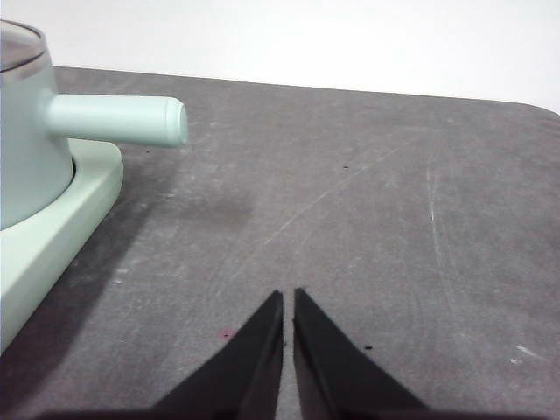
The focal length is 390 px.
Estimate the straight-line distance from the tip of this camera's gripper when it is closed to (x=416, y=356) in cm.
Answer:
16.1

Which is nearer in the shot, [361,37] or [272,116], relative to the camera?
[272,116]

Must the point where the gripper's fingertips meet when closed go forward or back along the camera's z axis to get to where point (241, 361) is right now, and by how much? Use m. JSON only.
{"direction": "back", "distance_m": 0.043}

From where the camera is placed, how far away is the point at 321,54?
0.66 metres

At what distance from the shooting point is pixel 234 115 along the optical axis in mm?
553

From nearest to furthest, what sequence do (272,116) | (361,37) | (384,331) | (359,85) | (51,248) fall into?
(51,248), (384,331), (272,116), (361,37), (359,85)

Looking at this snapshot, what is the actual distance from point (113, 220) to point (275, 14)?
0.45 metres

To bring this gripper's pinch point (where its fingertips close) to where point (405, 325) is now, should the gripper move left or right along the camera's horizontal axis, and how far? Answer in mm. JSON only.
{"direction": "right", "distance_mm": 79}

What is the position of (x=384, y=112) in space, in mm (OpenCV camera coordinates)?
(150, -148, 607)

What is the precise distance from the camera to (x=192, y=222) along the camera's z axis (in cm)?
34.4

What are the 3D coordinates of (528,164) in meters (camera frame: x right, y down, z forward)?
(0.297, -0.054, 0.489)

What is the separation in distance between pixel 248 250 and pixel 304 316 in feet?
0.72

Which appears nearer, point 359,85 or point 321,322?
point 321,322

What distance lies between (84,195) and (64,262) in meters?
0.05

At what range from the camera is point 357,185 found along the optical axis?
1.369 feet

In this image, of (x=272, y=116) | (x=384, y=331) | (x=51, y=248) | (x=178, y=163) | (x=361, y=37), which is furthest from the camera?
(x=361, y=37)

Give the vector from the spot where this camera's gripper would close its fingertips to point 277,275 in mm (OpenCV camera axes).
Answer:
(-8, 21, 176)

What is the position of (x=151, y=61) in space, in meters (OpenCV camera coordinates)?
(-0.228, -0.249, 0.669)

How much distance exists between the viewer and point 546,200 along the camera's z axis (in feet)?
1.38

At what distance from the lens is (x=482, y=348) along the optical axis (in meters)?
0.26

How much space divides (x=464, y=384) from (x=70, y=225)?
0.854 ft

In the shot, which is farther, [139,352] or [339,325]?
[339,325]

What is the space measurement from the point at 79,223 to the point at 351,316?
0.19 metres

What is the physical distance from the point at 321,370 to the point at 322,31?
0.65 m

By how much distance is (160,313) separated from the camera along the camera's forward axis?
26.1cm

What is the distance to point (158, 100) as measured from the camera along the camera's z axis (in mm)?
246

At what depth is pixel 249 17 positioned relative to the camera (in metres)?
0.63
